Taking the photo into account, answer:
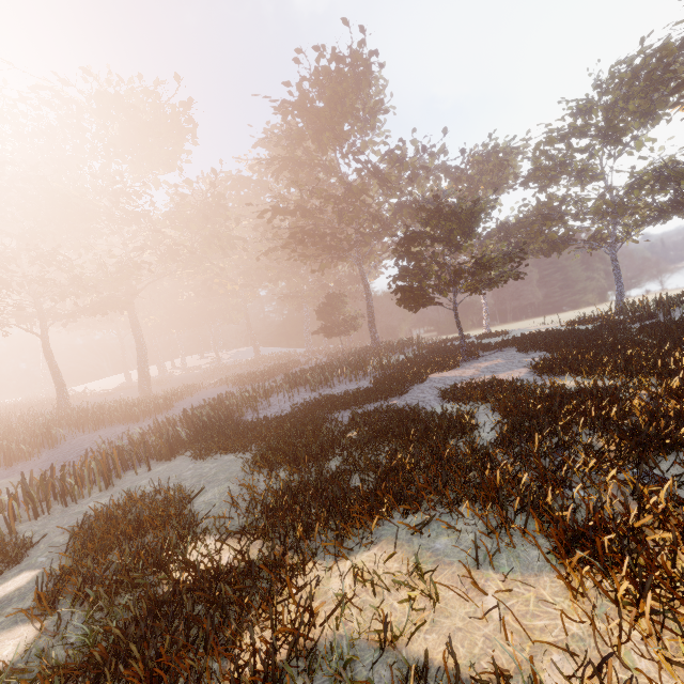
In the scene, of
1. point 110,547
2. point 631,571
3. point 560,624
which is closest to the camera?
point 560,624

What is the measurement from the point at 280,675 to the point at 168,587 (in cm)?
232

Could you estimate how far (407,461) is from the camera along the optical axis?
683 centimetres

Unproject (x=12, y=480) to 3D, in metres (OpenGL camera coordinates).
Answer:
(-15.82, -6.64, -16.41)

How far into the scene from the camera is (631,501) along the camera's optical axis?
4609 mm

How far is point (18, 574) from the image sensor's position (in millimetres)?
6430

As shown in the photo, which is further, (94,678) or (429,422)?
(429,422)

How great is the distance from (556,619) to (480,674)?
3.05 feet

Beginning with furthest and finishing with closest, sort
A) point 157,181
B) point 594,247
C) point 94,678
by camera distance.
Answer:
1. point 157,181
2. point 594,247
3. point 94,678

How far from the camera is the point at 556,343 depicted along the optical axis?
51.0 ft

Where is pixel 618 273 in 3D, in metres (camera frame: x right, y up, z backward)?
(23.72, 5.92, -29.36)

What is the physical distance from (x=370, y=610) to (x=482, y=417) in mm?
6467

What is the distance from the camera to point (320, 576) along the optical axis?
4.20 meters

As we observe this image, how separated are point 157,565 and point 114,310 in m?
37.2

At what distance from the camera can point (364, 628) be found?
3600 mm

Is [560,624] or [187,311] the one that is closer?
[560,624]

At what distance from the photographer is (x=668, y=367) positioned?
9000mm

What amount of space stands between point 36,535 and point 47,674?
5.99 metres

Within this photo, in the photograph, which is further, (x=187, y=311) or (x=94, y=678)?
(x=187, y=311)

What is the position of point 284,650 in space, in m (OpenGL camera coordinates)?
(-0.60, -3.22, -3.57)

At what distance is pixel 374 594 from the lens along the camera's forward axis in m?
3.95

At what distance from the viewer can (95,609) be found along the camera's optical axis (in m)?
4.89

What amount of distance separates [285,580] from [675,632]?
3.72 m
